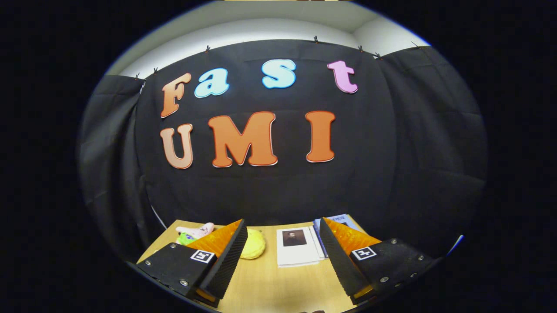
Along the viewing direction, how far away is the spot at column 216, row 184 in centimeters? Answer: roughly 76.4 cm
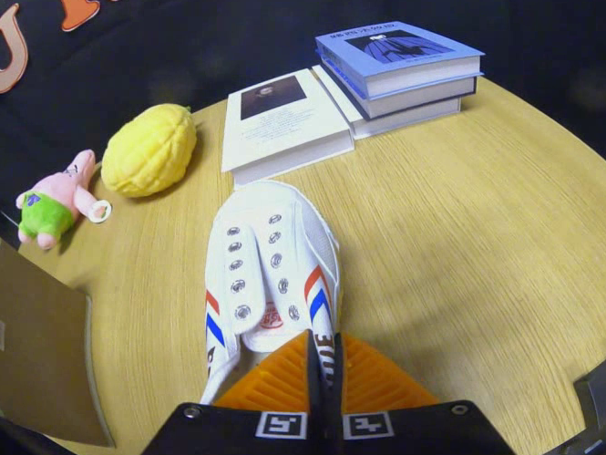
Along the viewing direction, how far away is the spot at column 385, row 336 in centimeters? Answer: roughly 20.7 cm
